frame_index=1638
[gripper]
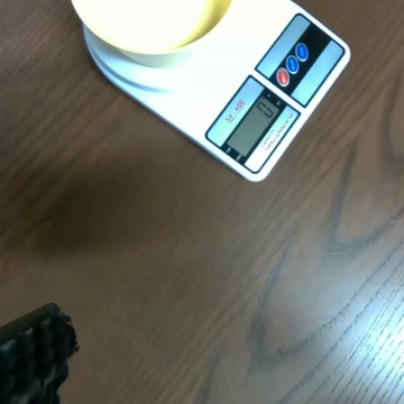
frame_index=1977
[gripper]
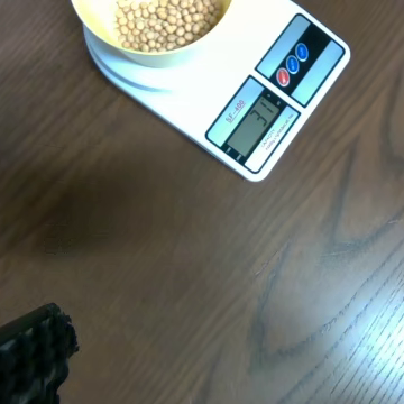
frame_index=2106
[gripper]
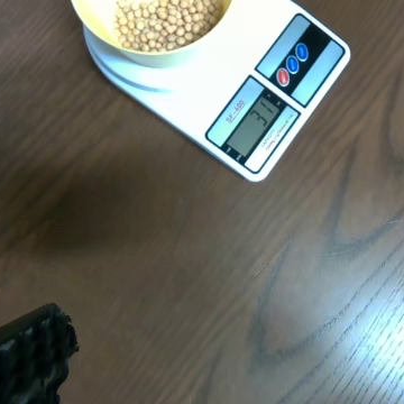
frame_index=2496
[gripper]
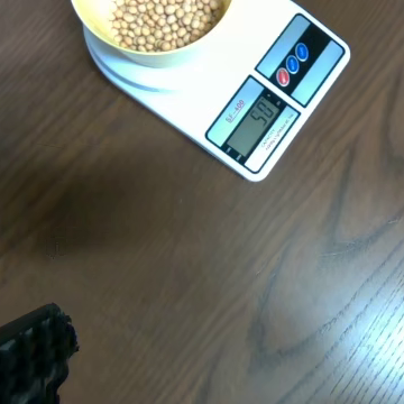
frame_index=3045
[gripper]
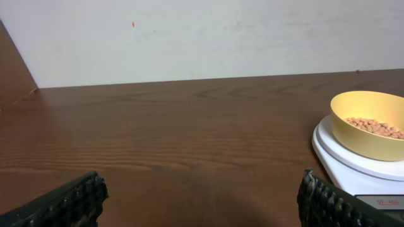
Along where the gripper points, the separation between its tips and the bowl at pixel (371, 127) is 18.3 centimetres.
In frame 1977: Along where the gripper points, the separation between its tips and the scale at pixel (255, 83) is 25.5 centimetres.
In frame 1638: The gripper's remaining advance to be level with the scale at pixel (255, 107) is 24.5 centimetres.
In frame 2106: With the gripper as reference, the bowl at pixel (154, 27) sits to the left.
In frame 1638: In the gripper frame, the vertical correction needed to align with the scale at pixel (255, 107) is 0.8 centimetres up.
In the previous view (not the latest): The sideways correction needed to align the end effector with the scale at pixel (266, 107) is 1.7 centimetres to the right.
